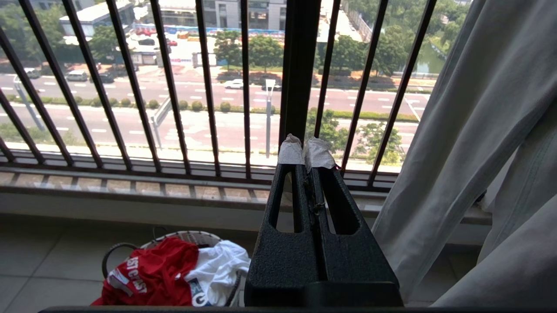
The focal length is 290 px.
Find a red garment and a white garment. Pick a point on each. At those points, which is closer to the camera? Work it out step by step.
Red garment: pixel (145, 281), depth ~ 73.1 cm
White garment: pixel (223, 260), depth ~ 83.9 cm
Compare the depths: 73.1 < 83.9
Closer to the camera: red garment
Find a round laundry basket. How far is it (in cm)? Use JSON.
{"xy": [203, 239], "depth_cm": 94.9}
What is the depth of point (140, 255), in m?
0.777
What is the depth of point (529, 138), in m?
0.390
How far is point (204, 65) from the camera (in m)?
0.890
